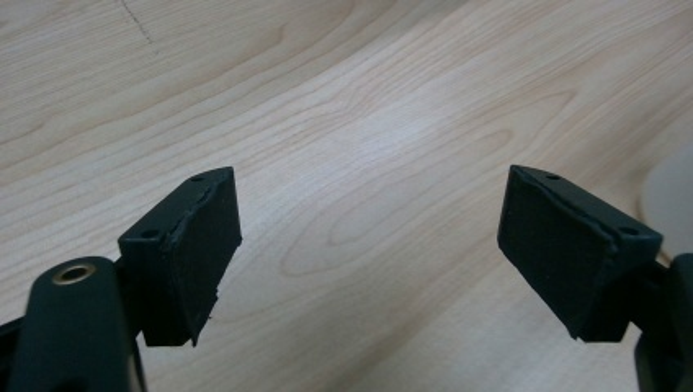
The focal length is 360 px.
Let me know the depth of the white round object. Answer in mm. 157 mm or so.
